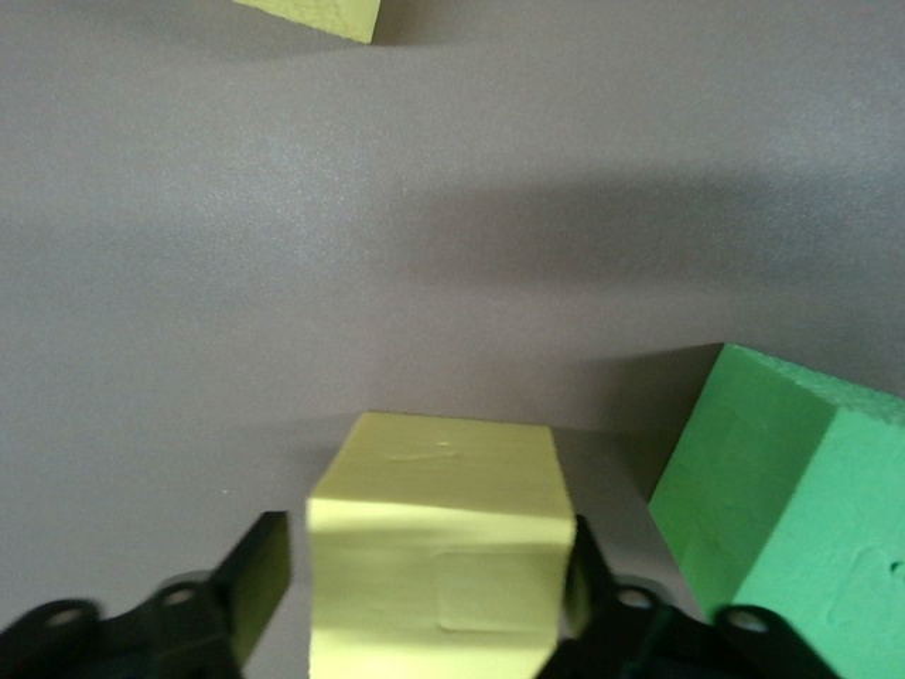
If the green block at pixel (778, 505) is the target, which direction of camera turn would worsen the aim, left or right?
left
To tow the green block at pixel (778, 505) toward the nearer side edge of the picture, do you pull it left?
no
